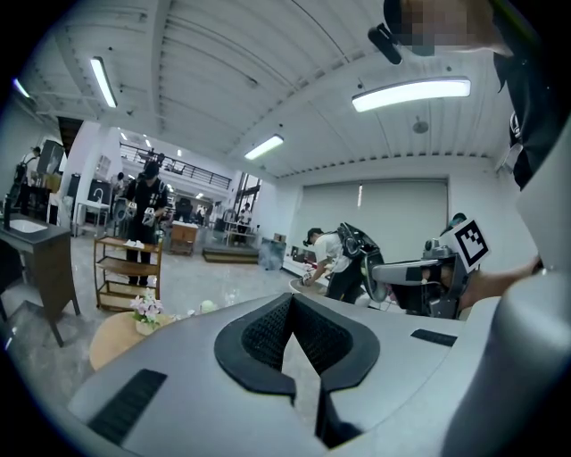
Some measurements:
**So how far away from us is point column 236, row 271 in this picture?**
roughly 2.75 metres

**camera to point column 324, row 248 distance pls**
roughly 1.44 metres

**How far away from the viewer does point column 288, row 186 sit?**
roughly 4.02 metres

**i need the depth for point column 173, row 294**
roughly 1.31 metres

